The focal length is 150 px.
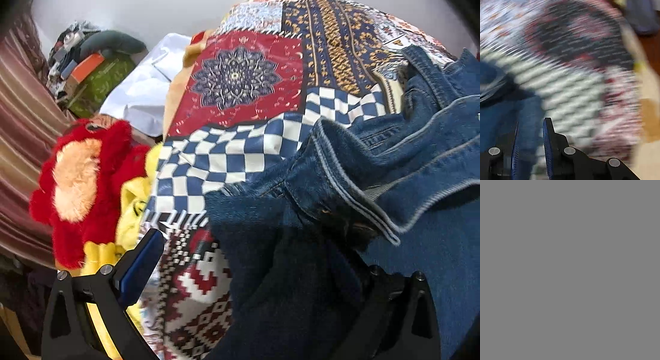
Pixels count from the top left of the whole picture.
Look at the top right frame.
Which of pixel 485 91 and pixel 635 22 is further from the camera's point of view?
pixel 635 22

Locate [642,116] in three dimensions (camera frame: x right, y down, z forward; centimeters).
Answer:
(12.3, 4.4, 22.5)

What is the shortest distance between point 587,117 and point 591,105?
0.020 metres

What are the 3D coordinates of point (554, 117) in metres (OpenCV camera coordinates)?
(-0.024, 0.042, 0.225)

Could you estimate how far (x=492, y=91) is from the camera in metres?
0.187

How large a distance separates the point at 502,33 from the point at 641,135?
12.59 inches

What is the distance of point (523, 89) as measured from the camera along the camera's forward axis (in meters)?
0.237

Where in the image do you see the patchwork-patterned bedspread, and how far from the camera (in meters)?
[567,77], 0.254 meters

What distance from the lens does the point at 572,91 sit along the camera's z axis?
0.243m

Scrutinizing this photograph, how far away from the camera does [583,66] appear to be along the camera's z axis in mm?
266

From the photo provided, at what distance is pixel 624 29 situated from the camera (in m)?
0.369

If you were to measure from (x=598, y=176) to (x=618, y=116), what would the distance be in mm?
168

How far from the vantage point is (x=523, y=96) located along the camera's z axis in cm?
22.7

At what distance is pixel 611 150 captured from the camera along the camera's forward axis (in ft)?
0.655

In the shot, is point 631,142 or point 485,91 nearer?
point 485,91

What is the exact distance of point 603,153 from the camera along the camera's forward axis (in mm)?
198

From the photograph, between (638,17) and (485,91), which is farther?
(638,17)

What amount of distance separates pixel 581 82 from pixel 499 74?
0.132m
